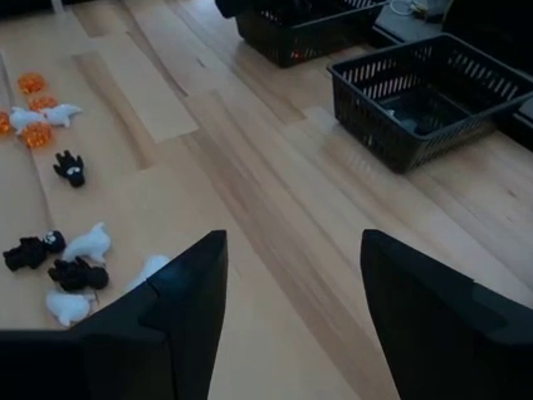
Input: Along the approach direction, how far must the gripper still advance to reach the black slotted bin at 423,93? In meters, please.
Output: 0.328 meters
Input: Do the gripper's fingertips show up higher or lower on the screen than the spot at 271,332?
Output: Higher
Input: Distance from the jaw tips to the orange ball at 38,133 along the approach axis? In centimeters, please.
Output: 22.9 centimeters
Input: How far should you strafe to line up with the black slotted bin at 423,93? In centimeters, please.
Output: Right: 16.1 centimeters
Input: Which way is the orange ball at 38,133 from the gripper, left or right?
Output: Left
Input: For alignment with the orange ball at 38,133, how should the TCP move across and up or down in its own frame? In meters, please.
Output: Left: 0.190 meters, then down: 0.030 meters
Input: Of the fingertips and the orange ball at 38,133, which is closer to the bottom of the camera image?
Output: The fingertips
